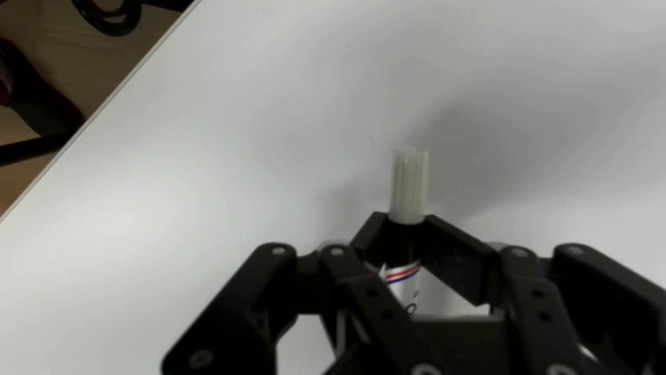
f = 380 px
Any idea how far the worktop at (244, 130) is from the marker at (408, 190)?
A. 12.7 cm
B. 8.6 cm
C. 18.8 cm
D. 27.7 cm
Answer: B.
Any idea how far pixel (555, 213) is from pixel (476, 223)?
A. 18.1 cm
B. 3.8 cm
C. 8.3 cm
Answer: B.
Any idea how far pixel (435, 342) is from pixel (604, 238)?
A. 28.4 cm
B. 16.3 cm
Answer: B.
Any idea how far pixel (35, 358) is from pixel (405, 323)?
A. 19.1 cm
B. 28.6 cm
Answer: B.
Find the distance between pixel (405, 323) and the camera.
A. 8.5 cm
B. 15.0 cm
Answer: A.
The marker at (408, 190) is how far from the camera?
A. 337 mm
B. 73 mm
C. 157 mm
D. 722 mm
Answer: C.
